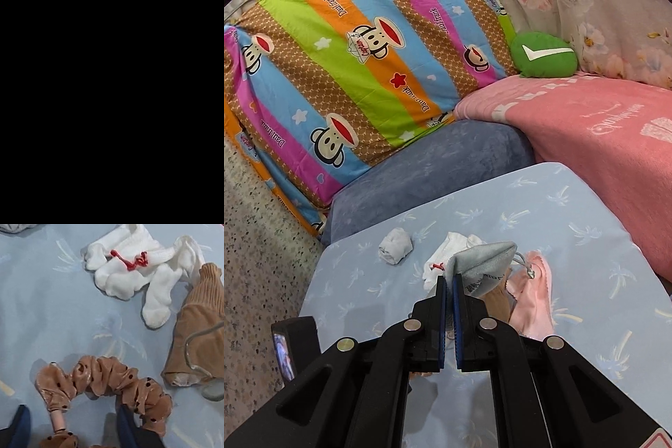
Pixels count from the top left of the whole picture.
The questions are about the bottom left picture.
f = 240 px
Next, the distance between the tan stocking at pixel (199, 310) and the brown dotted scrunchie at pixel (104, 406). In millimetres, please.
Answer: Estimated: 99 millimetres.
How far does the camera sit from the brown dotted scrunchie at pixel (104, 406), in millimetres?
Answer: Close to 134 millimetres.
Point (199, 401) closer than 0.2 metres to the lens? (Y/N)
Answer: Y
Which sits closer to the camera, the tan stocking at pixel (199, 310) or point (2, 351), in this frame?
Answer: Should be point (2, 351).
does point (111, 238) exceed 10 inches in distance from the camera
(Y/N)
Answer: N
